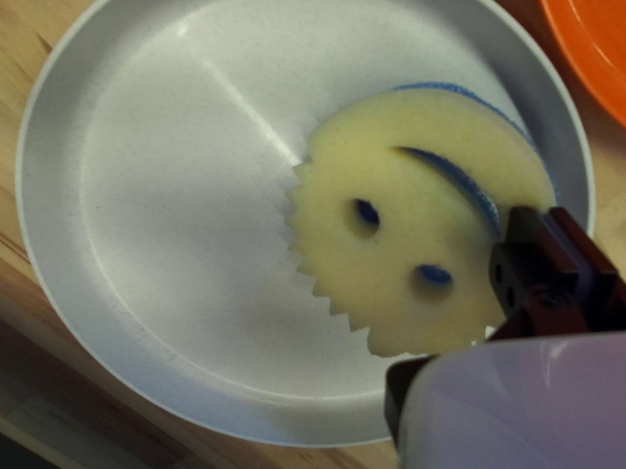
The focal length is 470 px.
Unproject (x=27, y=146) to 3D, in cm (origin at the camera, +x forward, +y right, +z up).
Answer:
(19.4, -11.2, 3.5)

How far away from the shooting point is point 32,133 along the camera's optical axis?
0.193m

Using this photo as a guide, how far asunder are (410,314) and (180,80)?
0.136 metres

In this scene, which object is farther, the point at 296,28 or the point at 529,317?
the point at 296,28

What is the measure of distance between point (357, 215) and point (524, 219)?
0.229ft

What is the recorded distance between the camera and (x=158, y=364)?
0.264 m

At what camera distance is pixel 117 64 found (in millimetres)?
195

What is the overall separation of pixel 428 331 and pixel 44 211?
175 millimetres

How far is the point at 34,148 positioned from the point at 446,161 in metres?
0.163

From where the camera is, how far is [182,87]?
0.199m

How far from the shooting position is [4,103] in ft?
0.695

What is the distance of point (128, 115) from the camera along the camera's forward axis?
207mm

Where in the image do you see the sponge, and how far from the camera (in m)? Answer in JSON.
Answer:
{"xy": [390, 261], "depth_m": 0.181}

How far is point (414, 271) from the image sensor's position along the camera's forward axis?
0.178m

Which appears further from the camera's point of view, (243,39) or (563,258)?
(243,39)

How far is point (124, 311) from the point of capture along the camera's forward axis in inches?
10.01

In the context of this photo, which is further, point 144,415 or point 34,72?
point 144,415

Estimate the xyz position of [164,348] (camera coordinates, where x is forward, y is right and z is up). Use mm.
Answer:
(265, -82, -64)
